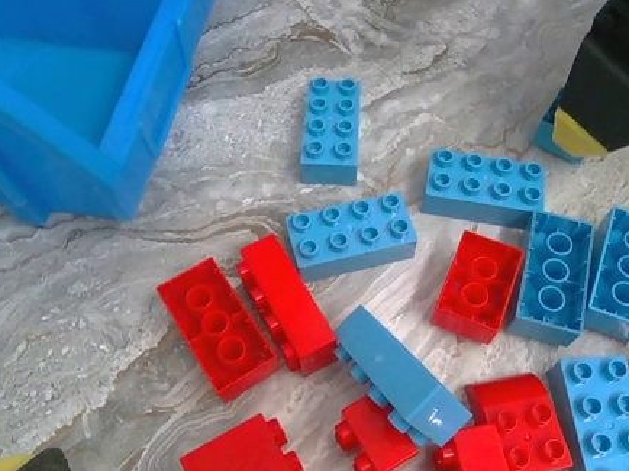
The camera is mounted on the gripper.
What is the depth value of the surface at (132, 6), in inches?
14.2 in.
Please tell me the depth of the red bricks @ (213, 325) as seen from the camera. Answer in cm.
27.4 cm.
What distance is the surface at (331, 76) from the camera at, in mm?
379 mm.
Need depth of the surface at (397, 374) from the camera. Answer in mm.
226 mm.
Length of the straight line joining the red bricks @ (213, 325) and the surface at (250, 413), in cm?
4.6 cm.
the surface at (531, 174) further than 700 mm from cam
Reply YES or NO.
NO.
